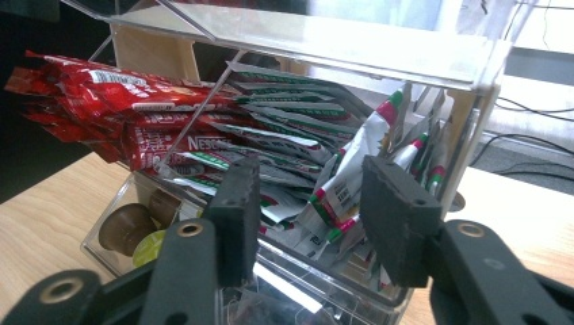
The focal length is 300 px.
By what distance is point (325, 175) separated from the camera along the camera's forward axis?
0.407ft

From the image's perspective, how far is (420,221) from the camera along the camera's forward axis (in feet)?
0.227

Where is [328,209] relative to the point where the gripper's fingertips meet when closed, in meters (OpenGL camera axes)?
(0.009, -0.013, -0.011)

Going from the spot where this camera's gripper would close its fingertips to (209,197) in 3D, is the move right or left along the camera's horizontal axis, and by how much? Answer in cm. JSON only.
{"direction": "left", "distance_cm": 4.6}

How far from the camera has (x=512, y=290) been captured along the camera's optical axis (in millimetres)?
50

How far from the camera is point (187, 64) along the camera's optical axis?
298 millimetres

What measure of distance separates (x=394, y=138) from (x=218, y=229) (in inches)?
3.76

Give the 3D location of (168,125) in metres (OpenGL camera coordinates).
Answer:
(-0.063, 0.020, -0.157)

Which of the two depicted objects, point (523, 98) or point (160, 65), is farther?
point (523, 98)

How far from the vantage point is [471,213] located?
378 mm

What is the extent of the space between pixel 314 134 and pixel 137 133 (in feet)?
0.305

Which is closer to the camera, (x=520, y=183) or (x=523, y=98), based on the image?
(x=520, y=183)

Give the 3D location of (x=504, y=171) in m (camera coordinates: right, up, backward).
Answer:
(1.040, -0.044, -1.395)

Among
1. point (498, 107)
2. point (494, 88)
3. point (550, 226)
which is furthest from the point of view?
point (498, 107)

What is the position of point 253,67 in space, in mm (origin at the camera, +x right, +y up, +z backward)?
(-18, 54, -167)

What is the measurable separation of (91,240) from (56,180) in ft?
0.907

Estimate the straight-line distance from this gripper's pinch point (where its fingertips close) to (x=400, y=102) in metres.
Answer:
0.058

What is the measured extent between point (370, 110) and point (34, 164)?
1.038 metres

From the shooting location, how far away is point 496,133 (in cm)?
160.1

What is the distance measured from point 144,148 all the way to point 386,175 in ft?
0.408

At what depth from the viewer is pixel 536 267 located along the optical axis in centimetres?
31.7

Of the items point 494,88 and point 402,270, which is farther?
point 494,88

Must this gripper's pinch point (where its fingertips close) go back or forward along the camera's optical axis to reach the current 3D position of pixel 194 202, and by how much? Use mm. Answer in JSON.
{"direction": "forward", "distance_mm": 23}

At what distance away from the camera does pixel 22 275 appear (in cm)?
34.0

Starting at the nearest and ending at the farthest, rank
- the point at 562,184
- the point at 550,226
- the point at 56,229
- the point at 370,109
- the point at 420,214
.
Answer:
the point at 420,214
the point at 370,109
the point at 550,226
the point at 56,229
the point at 562,184

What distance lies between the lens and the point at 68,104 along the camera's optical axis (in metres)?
0.162
